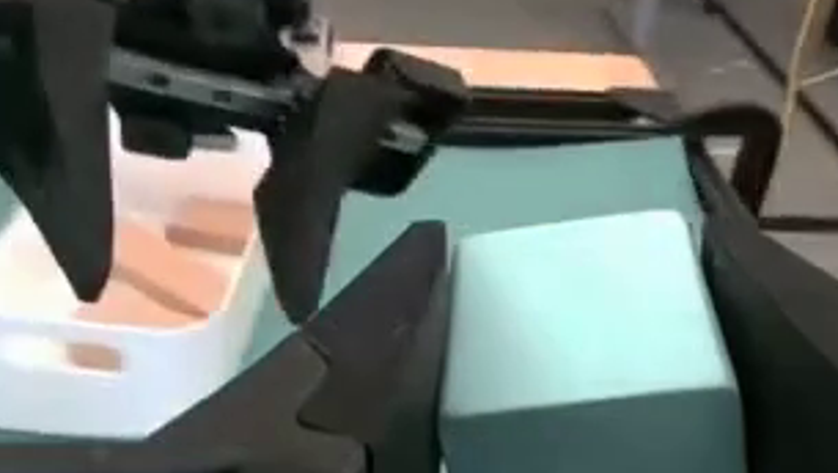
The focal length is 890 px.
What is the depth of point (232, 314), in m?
0.403
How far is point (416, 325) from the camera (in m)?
0.077
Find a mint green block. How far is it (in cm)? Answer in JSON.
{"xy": [592, 402], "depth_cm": 8.0}
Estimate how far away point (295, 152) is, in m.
0.277
